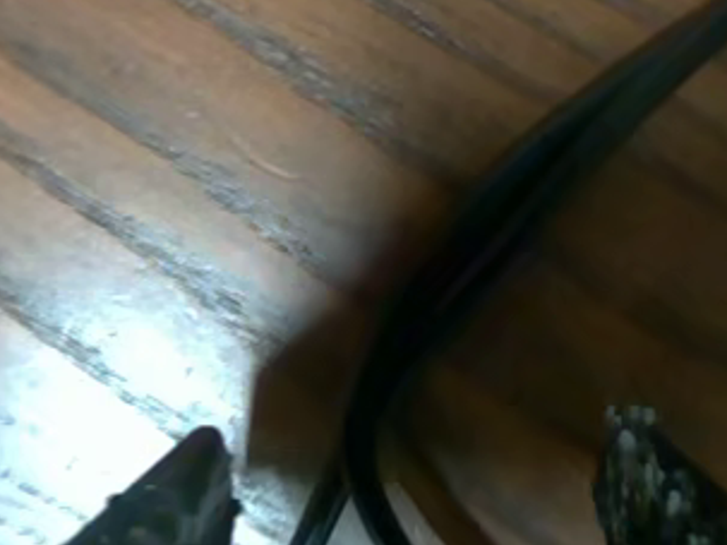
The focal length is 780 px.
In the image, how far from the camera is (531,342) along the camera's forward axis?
3.97 inches

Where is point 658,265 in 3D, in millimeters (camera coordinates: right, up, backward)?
(38, 1, -97)

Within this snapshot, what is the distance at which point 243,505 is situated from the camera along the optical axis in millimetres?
109

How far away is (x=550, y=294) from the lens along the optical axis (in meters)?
0.099

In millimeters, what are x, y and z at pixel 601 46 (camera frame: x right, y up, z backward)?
(29, 28, -93)

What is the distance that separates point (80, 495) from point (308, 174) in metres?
0.055

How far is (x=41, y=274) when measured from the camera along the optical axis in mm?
106

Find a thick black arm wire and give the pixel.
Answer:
(452, 294)

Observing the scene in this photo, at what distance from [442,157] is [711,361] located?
0.043 m

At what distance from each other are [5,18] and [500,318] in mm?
75

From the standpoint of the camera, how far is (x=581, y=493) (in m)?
0.104

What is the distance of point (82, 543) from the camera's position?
69mm

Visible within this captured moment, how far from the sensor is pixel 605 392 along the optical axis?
0.332 ft

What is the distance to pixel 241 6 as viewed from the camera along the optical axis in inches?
3.81

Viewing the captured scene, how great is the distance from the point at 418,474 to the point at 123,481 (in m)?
0.041
